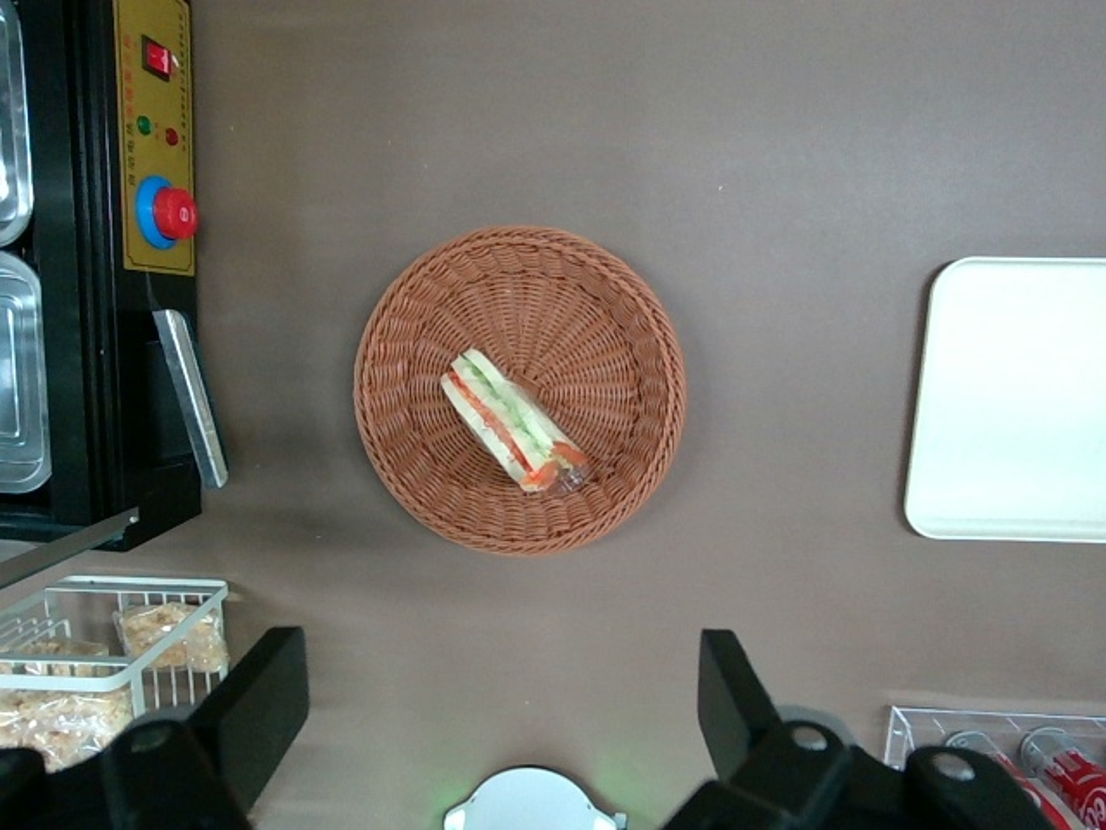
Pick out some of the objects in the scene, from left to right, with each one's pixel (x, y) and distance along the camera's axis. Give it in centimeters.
- packaged bread: [49, 647]; 68.8 cm
- packaged bread: [68, 728]; 55.2 cm
- white tray: [73, 606]; 70.7 cm
- white wire basket: [87, 687]; 53.3 cm
- black oven: [104, 415]; 52.2 cm
- packaged bread: [203, 649]; 67.0 cm
- wrapped sandwich: [531, 448]; 54.1 cm
- brown wicker basket: [562, 315]; 61.8 cm
- white wire basket: [909, 728]; 68.9 cm
- white tray: [1010, 440]; 62.8 cm

